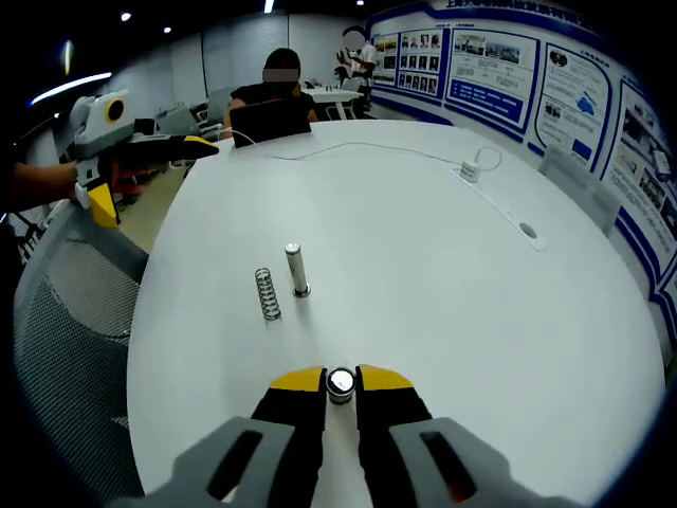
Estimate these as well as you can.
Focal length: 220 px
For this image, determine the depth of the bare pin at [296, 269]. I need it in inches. From the lens, the bare pin at [296, 269] is about 6.9 in away.
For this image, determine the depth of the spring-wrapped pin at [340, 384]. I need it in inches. From the lens, the spring-wrapped pin at [340, 384] is about 4.0 in away.
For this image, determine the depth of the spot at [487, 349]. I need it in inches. From the lens, the spot at [487, 349] is about 6.3 in away.
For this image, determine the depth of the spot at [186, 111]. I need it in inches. From the lens, the spot at [186, 111] is about 58.4 in away.
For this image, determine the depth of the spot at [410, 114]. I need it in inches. From the lens, the spot at [410, 114] is about 107.1 in away.
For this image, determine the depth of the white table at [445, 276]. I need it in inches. From the lens, the white table at [445, 276] is about 8.6 in away.
